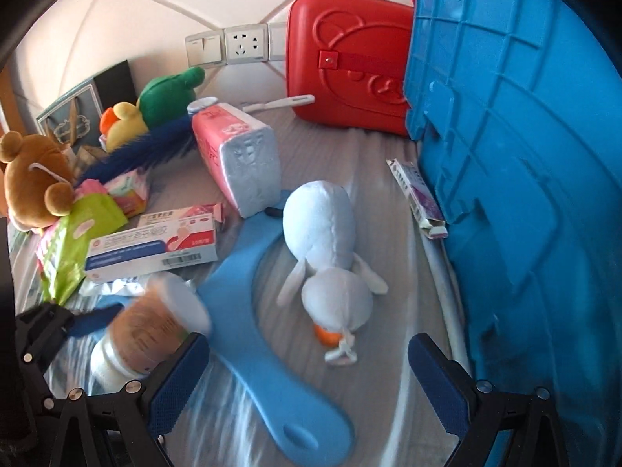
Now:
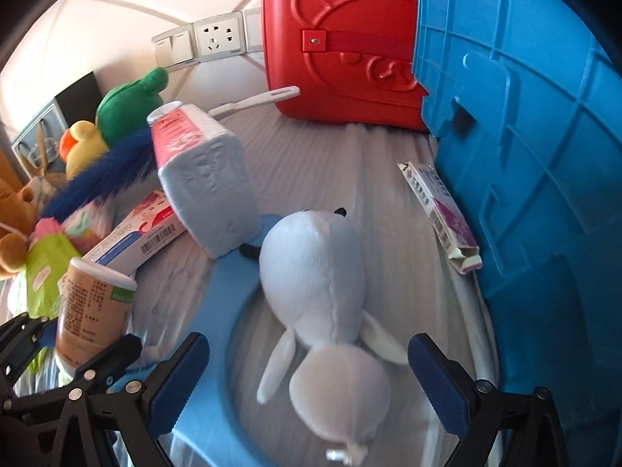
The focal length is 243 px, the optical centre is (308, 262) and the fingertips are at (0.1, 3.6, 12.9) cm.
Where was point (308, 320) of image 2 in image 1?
[316, 250]
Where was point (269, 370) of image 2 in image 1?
[285, 285]
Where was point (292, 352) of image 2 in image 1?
[303, 275]
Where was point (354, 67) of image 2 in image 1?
[358, 83]
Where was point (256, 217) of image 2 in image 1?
[278, 190]
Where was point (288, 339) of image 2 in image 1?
[300, 265]
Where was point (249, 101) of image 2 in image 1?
[276, 103]
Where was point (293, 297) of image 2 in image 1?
[307, 234]
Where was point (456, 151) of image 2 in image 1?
[431, 152]
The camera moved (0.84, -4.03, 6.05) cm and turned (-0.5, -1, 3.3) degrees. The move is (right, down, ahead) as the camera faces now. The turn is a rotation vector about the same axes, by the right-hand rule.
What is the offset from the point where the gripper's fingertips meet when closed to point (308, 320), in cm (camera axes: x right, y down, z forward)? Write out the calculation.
In image 1: (316, 250)
Lens distortion: small
Without the rotation = (316, 250) rotated by (0.5, 1, -3.3) degrees = (319, 247)
Shift in y = 247 - 320 = -73 px
Pixels from centre = 247 - 262 = -15 px
Depth = (focal length × move down - pixels from centre × move ahead) / shift = (243 × (-4.03) - (-15) × 6.05) / (-73) = (-979.29 - (-90.75)) / (-73) = -888.54 / (-73) = 12.2 cm
Right of the camera = (x - centre x) × depth / focal length = (308 - 308) × 12.2 / 243 = 0.0 cm
Down from the camera = (y - centre y) × depth / focal length = (320 - 262) × 12.2 / 243 = 2.9 cm
Offset = (right, down, depth) - fingertips = (0.0, 2.9, 12.2) - (0.1, 3.6, 12.9) = (-0.1, -0.7, -0.7) cm
Would the fingertips close on that exact spot? yes
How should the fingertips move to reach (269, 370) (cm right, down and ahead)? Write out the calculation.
In image 1: (285, 285)
Lens distortion: too large to triangulate
Estimated depth ≈ 12.5 cm
Right of the camera ≈ -2.2 cm
Down from the camera ≈ 6.0 cm
Offset = (right, down, depth) - fingertips = (-2.2, 6.0, 12.5) - (0.1, 3.6, 12.9) = (-2.3, 2.4, -0.4) cm
Would the fingertips close on that exact spot? no
